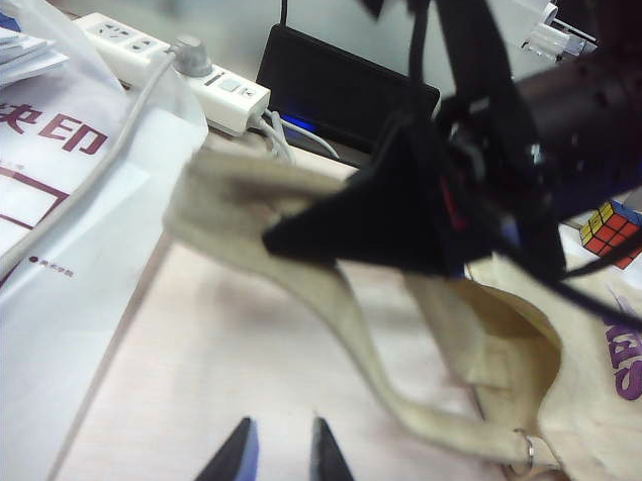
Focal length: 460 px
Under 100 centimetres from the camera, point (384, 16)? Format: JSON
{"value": true}
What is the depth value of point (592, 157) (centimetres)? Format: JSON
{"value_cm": 17.1}
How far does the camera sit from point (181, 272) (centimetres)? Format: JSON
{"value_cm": 29.9}
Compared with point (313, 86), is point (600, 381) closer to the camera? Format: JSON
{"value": true}
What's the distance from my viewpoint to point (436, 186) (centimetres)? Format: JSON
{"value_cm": 17.5}
